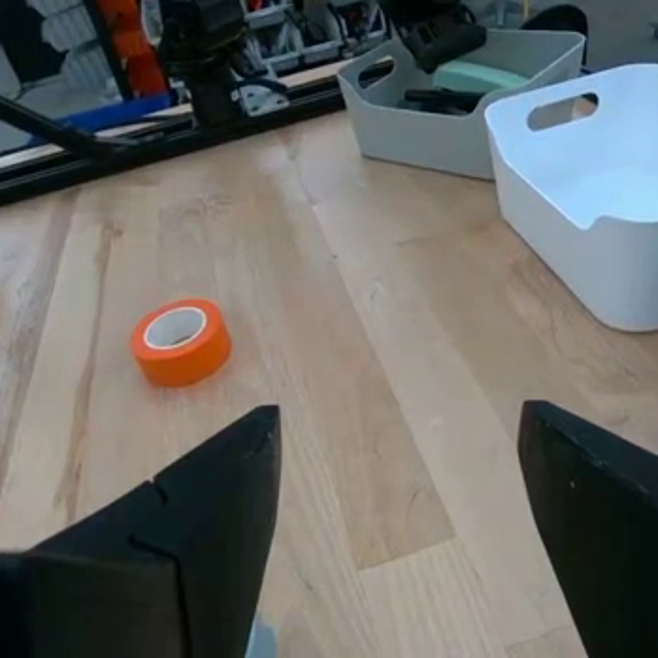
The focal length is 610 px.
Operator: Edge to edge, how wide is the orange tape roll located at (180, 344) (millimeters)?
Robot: 58 mm
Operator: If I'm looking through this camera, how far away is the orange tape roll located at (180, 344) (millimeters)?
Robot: 383 mm
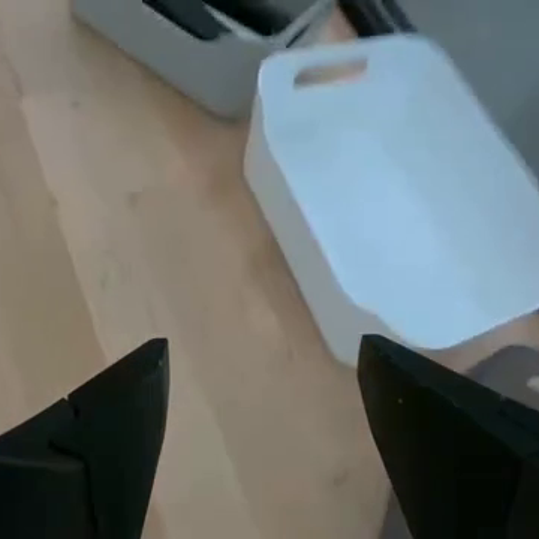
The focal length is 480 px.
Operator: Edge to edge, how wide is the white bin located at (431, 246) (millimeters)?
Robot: 152 mm
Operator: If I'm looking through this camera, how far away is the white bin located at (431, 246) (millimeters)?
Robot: 352 mm
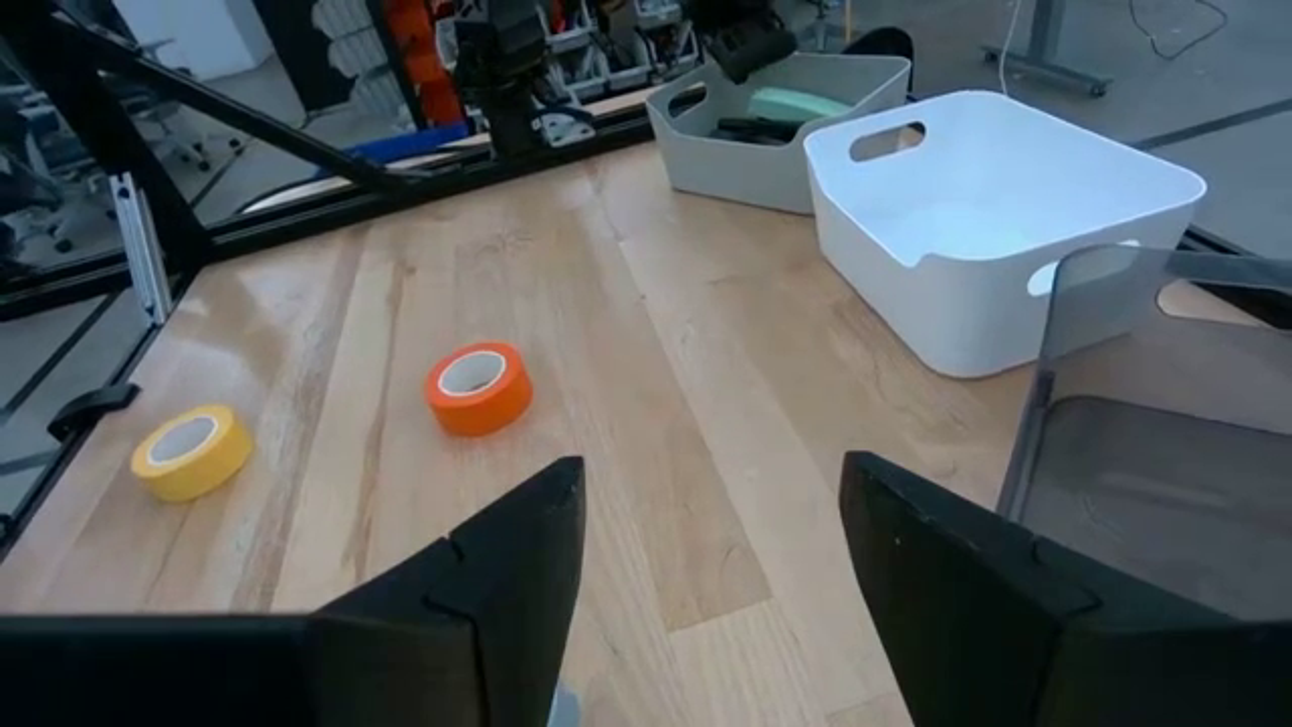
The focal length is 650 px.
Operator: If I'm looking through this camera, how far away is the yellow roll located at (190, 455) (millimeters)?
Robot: 388 mm
